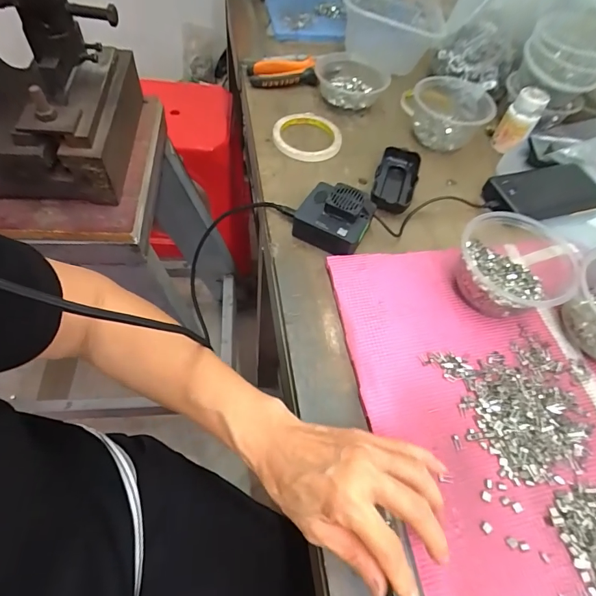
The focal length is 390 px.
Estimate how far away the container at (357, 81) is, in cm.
62.4
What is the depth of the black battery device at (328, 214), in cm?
46.0
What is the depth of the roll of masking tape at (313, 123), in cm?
56.7
